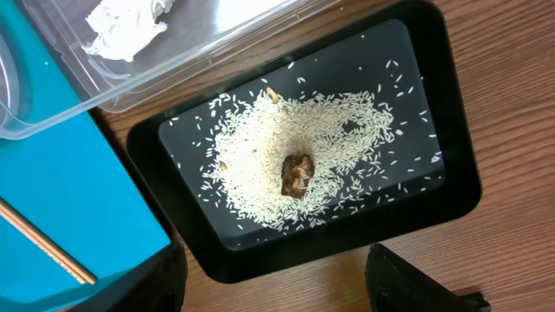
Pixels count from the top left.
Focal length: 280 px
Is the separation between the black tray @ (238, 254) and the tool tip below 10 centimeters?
No.
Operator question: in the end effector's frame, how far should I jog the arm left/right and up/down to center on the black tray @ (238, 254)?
Left: 4.4 centimeters, down: 16.7 centimeters.
